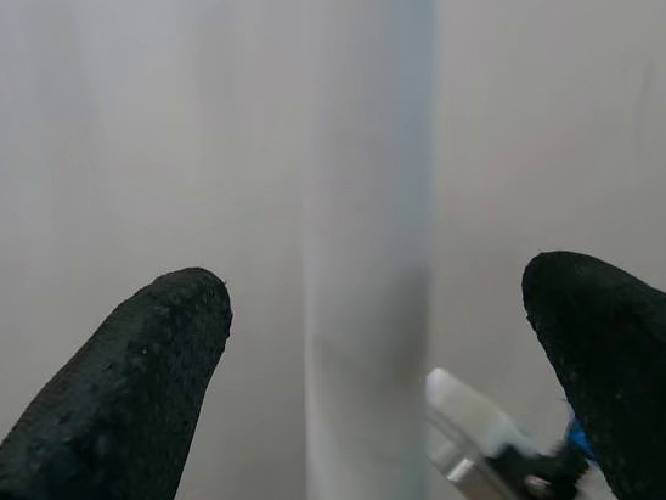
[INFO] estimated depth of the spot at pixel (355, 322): 107mm
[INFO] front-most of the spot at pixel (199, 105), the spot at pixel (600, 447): the spot at pixel (600, 447)
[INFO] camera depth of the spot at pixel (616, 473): 73mm
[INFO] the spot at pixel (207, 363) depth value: 89mm
